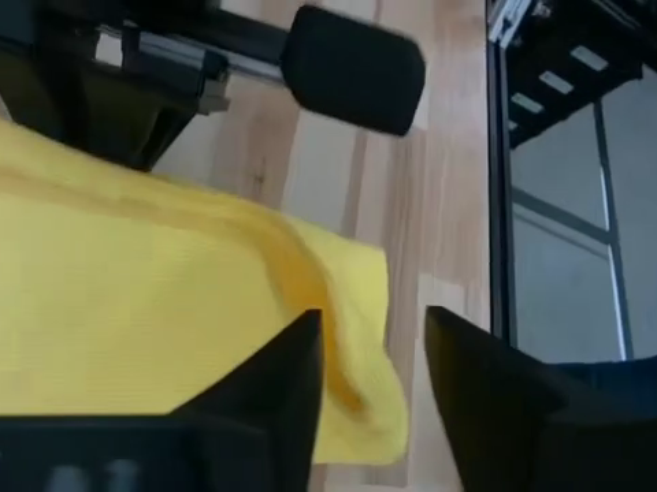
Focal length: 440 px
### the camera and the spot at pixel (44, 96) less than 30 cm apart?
Yes.

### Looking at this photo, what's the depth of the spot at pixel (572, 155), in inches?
76.3 in.

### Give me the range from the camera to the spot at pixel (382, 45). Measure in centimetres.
11.4 cm.

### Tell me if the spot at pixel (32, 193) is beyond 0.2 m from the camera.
No.

